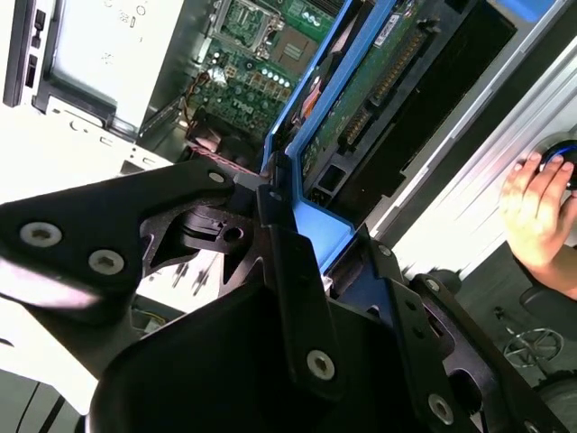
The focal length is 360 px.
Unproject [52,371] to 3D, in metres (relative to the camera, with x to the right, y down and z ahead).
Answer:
(-0.045, 0.030, 0.068)

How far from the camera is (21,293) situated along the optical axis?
0.063 metres

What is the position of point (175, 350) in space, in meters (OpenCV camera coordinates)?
(-0.020, 0.024, 0.063)

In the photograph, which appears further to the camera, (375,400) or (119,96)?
(119,96)

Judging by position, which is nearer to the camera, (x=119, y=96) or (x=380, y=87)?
(x=380, y=87)

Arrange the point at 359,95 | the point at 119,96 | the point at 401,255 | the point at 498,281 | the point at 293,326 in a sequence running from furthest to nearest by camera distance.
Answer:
1. the point at 498,281
2. the point at 401,255
3. the point at 119,96
4. the point at 359,95
5. the point at 293,326

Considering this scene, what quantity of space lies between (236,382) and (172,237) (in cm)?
5.3

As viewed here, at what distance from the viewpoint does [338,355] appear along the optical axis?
2.77 inches

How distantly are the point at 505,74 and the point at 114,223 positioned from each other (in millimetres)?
304

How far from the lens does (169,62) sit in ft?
0.979

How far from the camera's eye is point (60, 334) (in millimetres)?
63

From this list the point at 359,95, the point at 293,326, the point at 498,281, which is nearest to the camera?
the point at 293,326

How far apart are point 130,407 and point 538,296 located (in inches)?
37.21

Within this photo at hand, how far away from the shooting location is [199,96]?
428 mm

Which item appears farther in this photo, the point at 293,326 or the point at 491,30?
the point at 491,30

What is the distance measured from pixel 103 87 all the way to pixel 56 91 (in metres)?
0.035

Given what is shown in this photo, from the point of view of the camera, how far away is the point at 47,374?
0.229 ft

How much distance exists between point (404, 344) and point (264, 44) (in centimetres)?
38.9

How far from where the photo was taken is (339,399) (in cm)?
6.2

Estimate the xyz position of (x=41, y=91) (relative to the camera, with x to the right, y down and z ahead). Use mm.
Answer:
(-196, -98, 282)

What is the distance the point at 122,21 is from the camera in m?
0.265

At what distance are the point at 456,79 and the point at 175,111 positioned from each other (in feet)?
1.202

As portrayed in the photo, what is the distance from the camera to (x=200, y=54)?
16.15 inches
